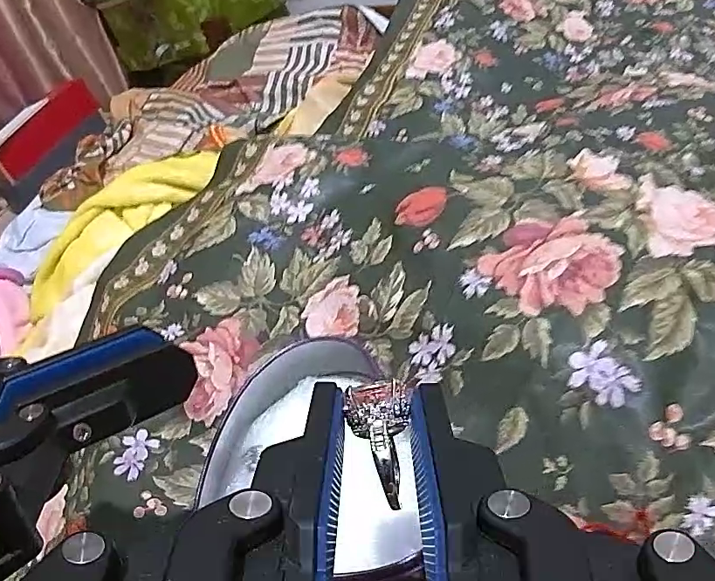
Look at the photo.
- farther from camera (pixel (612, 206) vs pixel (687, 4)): pixel (687, 4)
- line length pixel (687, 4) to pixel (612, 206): 0.475 m
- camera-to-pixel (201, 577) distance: 0.064 m
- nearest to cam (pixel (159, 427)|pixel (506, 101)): pixel (159, 427)
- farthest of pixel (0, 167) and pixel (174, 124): pixel (0, 167)
